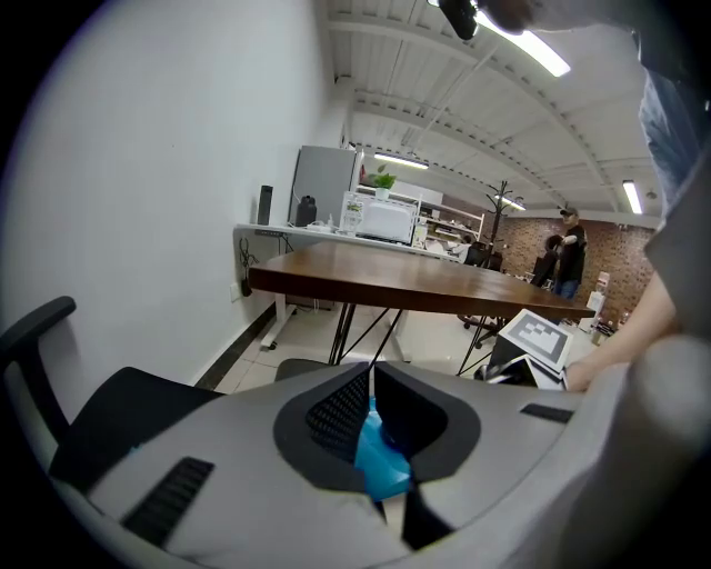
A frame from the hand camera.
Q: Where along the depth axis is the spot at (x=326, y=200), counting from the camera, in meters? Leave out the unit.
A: 1.32
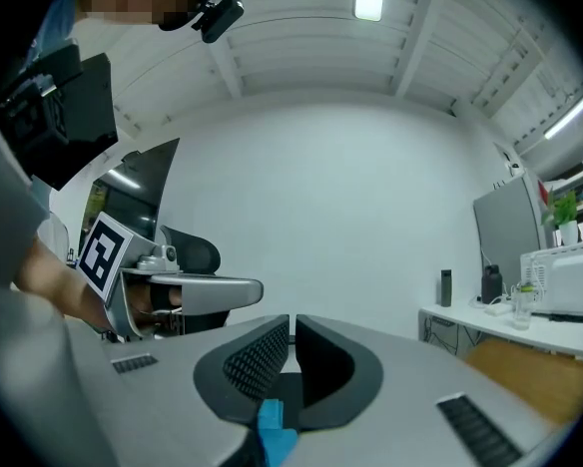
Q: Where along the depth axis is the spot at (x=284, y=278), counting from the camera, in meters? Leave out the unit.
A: 0.83
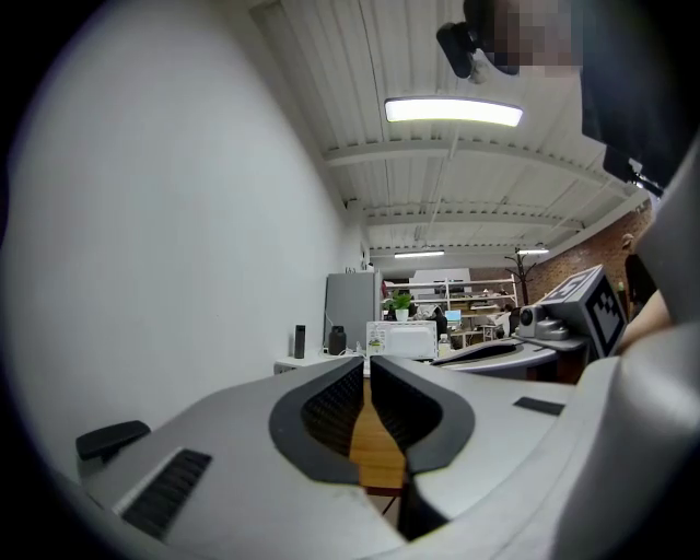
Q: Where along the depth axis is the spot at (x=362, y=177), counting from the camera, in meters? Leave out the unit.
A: 2.11
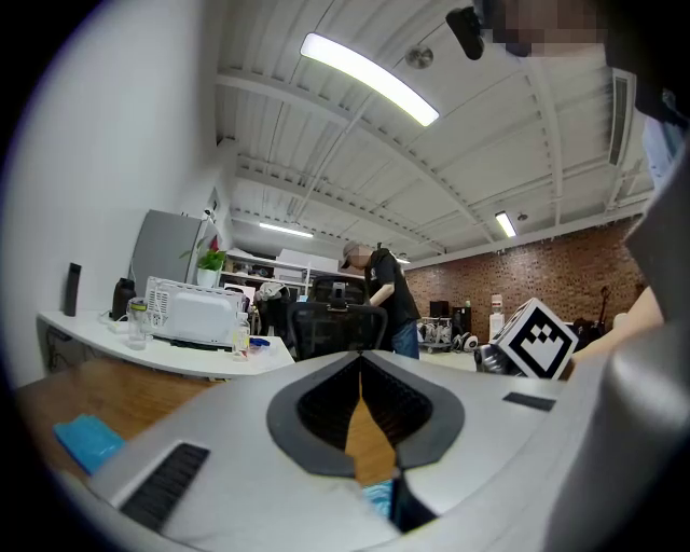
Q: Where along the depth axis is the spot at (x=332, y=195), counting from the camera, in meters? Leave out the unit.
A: 2.75
